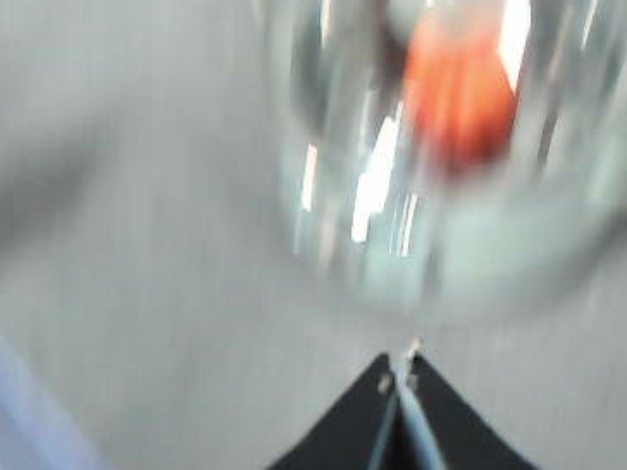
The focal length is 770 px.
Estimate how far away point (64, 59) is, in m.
0.688
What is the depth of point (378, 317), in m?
0.536
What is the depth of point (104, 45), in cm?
69.2
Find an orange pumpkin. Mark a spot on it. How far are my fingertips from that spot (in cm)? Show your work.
Where the fingertips would meet: at (399, 372), depth ≈ 13.4 cm
Orange pumpkin: at (459, 90), depth ≈ 49.6 cm
Forward = object depth - fingertip depth = 49.6 - 13.4 = 36.2 cm
Right of the fingertips ≈ 3.8 cm
Down from the fingertips ≈ -11.1 cm
Total distance = √(forward² + right² + down²) = √(36.2² + 3.8² + (-11.1)²) = 38.1 cm
